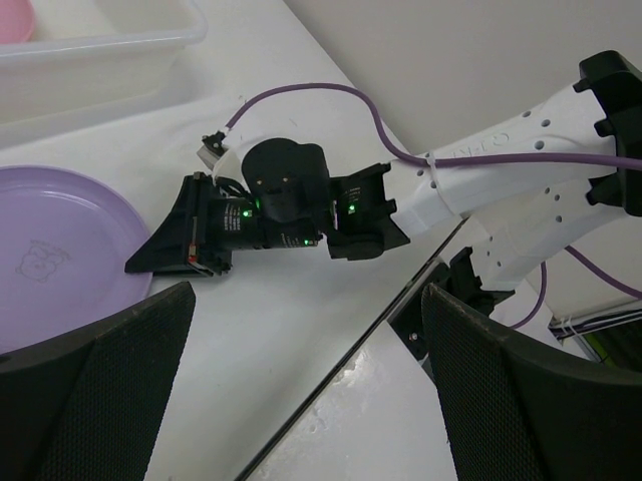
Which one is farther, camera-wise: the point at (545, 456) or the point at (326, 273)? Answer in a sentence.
Comparing how far the point at (545, 456) and the point at (326, 273) are from the camera, the farther is the point at (326, 273).

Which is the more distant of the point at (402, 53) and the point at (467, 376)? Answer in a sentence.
Between the point at (402, 53) and the point at (467, 376), the more distant from the lens is the point at (402, 53).

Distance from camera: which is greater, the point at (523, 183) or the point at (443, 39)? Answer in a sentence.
Given the point at (523, 183) and the point at (443, 39), the farther one from the lens is the point at (443, 39).

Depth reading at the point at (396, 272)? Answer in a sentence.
The camera sees the point at (396, 272) at a depth of 64.3 centimeters.

